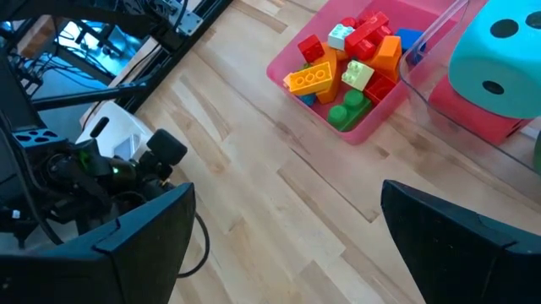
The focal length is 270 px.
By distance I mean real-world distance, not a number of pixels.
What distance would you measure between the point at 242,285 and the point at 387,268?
0.205m

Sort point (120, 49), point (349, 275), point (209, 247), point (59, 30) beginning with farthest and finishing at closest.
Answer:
1. point (120, 49)
2. point (59, 30)
3. point (209, 247)
4. point (349, 275)

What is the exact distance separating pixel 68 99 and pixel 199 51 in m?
0.297

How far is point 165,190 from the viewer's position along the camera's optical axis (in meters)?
0.417

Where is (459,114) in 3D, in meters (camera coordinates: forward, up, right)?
(0.287, 0.039, 0.201)

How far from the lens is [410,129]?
14.69 inches

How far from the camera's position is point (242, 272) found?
0.412 meters

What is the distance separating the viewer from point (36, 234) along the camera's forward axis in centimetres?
71.3

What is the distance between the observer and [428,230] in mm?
85

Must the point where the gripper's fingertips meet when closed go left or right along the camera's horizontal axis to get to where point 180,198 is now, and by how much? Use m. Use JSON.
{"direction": "left", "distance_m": 0.040}

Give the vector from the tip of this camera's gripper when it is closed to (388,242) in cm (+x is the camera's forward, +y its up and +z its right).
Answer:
(23.0, -9.4, 13.7)

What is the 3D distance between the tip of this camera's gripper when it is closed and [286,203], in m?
0.315

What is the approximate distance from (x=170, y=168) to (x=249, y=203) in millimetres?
156

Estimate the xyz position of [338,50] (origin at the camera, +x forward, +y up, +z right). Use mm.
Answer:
(434, 160, 109)

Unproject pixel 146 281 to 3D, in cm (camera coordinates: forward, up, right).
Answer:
(7.1, -3.4, -3.2)

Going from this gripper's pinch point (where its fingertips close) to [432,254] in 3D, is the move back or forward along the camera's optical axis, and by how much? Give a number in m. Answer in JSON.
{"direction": "back", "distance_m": 0.025}

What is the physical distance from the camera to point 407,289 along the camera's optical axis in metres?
0.314

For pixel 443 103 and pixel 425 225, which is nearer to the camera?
pixel 425 225

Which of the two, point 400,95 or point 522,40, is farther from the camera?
point 400,95

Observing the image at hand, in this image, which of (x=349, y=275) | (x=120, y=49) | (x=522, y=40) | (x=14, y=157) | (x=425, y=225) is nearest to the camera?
(x=425, y=225)

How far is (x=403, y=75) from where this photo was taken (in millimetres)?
323

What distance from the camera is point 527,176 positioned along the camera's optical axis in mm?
300

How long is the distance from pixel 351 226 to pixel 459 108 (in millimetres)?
189

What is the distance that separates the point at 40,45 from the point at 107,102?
1.100m

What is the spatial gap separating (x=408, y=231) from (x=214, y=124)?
0.484m

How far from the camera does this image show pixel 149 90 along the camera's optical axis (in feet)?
2.209

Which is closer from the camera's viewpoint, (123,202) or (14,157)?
(14,157)
